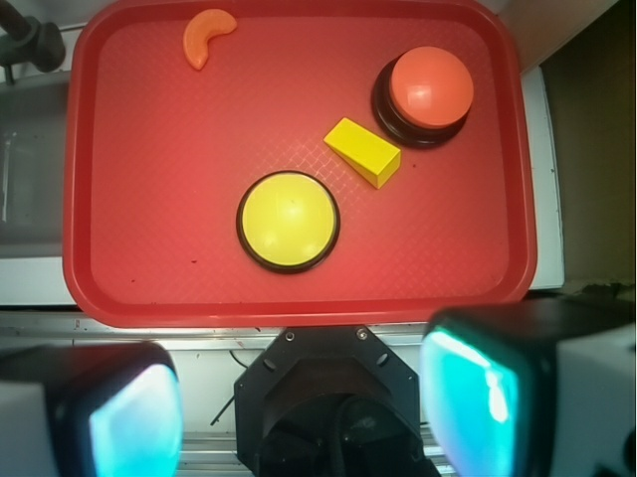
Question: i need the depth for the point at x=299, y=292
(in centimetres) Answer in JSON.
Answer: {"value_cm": 30.2}

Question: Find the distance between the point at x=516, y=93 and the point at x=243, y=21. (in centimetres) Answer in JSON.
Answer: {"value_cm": 27.9}

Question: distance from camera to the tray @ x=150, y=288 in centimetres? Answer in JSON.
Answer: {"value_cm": 30.0}

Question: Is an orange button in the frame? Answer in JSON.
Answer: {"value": true}

